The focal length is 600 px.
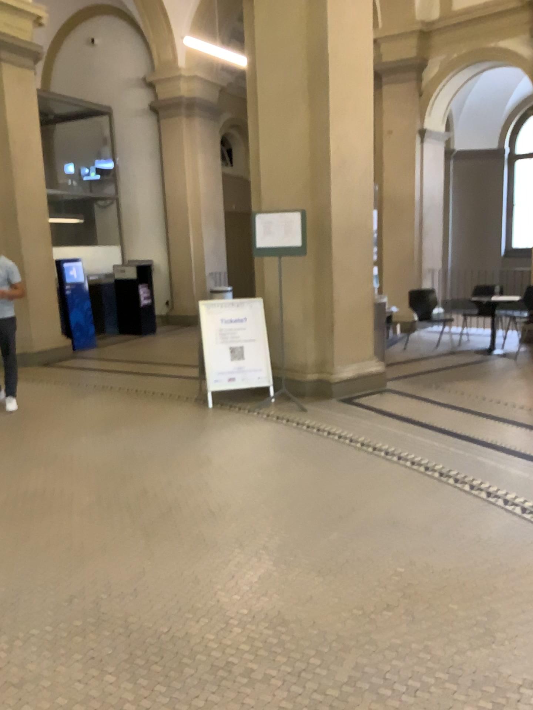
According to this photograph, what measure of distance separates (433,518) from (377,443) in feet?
4.07

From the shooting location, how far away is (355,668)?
7.03ft

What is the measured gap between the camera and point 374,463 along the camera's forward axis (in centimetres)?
411

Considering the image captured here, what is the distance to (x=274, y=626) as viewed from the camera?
2.38 meters

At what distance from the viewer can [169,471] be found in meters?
4.09

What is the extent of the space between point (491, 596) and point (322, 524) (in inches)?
38.1

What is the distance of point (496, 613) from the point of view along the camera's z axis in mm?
2430

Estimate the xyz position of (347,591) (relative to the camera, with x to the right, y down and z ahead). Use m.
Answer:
(0.35, 1.04, 2.61)

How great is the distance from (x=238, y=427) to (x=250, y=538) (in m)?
1.90

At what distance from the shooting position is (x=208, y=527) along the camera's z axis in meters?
3.26

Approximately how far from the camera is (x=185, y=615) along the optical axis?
2.48 metres

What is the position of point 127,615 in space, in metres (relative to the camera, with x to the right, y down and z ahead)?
(-0.59, 1.10, 2.50)

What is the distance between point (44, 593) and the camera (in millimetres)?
2686

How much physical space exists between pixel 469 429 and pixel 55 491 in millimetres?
3087

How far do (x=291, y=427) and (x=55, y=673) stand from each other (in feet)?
9.72

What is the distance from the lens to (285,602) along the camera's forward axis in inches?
100

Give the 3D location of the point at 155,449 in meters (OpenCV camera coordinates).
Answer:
(-0.85, 0.73, 4.53)
